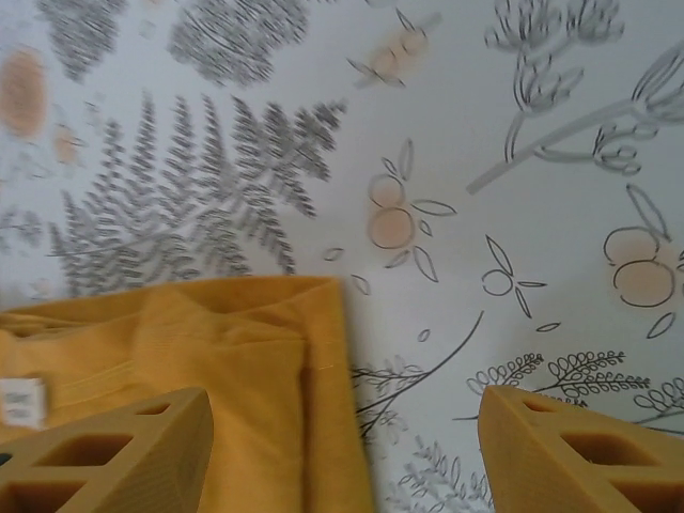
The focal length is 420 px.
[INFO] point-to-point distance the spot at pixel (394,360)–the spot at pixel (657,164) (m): 0.076
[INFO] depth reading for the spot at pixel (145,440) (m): 0.069
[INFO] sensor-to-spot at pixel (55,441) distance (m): 0.069
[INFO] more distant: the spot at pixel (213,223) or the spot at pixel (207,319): spot at pixel (213,223)
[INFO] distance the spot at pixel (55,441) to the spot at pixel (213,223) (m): 0.086
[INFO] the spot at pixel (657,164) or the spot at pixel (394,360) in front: spot at pixel (657,164)
